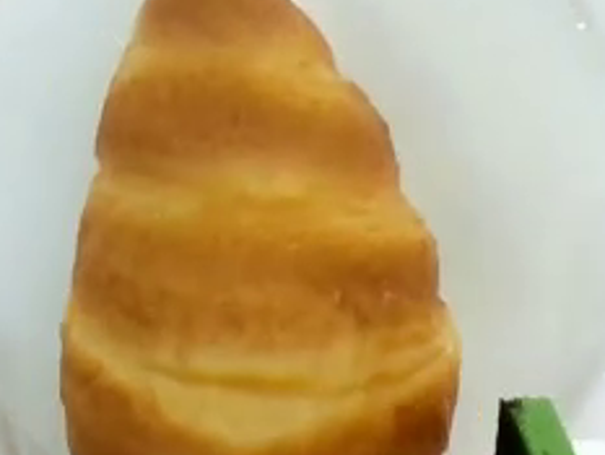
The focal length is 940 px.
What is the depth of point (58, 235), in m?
0.179
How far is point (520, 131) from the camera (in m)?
0.171
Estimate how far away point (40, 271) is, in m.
0.181
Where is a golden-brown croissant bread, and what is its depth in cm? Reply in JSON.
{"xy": [258, 339], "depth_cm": 13.8}
